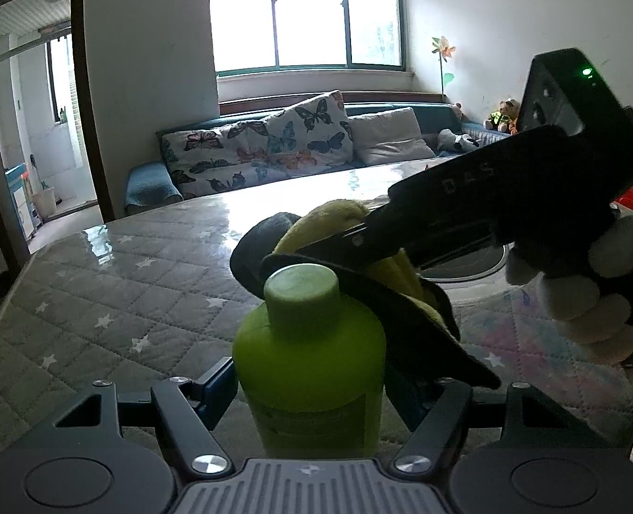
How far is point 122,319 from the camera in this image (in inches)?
11.77

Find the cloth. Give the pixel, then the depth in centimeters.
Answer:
(338,221), 16.5 centimeters

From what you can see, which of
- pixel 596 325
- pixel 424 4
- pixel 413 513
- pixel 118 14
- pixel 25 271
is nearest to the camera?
pixel 413 513

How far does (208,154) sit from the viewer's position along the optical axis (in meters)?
1.68

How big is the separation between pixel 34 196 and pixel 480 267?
389.8cm

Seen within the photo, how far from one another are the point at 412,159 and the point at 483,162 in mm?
2061

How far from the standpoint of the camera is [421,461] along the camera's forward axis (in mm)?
59

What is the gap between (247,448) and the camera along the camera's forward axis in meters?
0.18

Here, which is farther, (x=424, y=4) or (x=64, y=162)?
(x=64, y=162)

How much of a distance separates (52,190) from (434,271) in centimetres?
391.6

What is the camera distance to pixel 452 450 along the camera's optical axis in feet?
0.21

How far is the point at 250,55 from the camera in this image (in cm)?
243.6

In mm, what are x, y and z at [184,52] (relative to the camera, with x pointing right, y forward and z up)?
(-738, 1627, 1172)

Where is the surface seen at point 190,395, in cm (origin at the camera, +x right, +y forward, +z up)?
(-4.0, 9.8, -4.3)

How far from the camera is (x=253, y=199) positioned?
0.58 meters

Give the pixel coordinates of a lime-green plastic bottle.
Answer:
[310,362]

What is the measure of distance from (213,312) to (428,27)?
3.23m

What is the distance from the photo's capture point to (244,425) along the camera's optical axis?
7.76 inches

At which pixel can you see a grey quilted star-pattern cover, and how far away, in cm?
[122, 297], 33.5 cm

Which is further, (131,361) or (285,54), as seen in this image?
(285,54)
